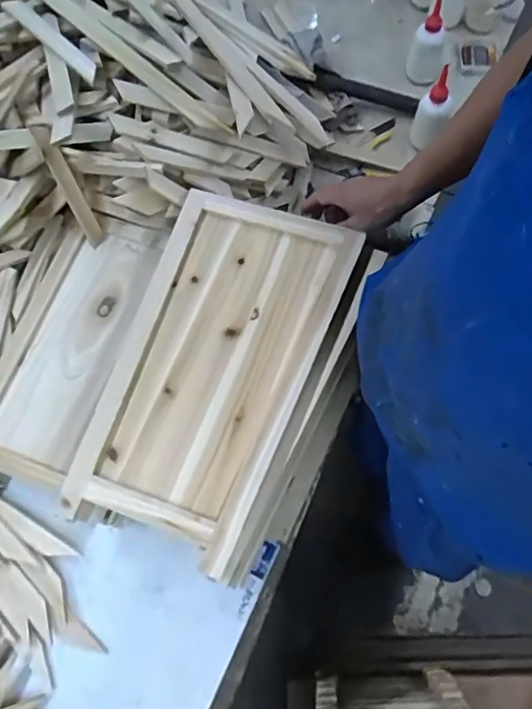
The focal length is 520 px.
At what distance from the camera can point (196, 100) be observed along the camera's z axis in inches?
30.78

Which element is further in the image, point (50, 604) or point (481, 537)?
point (50, 604)

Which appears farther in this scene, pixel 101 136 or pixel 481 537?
pixel 101 136

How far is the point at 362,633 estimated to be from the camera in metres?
1.273

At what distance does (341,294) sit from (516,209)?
14.42 inches

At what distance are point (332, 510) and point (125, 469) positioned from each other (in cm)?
74.8

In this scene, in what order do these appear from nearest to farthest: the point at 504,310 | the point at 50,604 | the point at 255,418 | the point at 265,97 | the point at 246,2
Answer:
the point at 504,310
the point at 255,418
the point at 50,604
the point at 265,97
the point at 246,2

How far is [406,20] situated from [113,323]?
818 mm

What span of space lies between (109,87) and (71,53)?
8.0 cm

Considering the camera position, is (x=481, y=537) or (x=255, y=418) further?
(x=255, y=418)

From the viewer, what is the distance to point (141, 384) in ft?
2.126

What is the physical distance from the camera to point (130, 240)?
2.811 feet

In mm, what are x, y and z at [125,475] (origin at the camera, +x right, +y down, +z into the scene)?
(-161, 138, 611)

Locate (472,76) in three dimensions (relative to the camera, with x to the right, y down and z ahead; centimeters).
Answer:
(38.3, -51.6, 93.5)

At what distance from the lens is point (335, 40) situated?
0.964m

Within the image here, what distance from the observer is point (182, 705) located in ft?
2.211

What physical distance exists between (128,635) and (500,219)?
67.1cm

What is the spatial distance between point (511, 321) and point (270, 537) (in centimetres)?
50.8

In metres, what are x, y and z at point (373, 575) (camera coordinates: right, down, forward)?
(0.262, 0.536, 1.286)

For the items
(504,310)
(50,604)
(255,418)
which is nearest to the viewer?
(504,310)

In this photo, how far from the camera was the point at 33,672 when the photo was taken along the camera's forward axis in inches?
27.25

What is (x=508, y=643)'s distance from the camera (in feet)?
3.804

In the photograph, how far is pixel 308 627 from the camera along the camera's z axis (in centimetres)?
125.7
